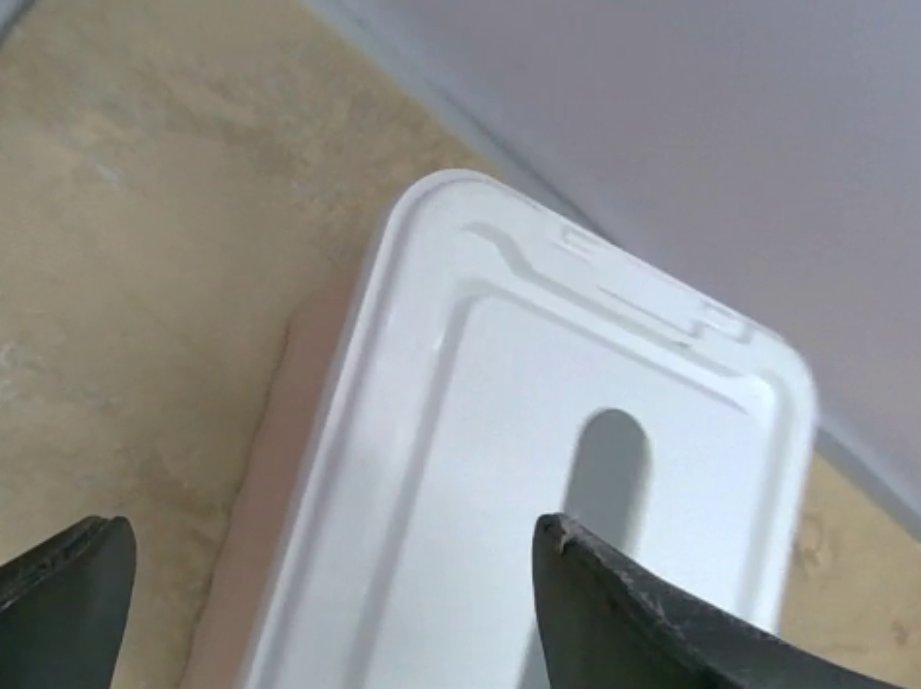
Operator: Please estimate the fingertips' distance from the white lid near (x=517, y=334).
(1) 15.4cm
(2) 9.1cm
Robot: (1) 15.4cm
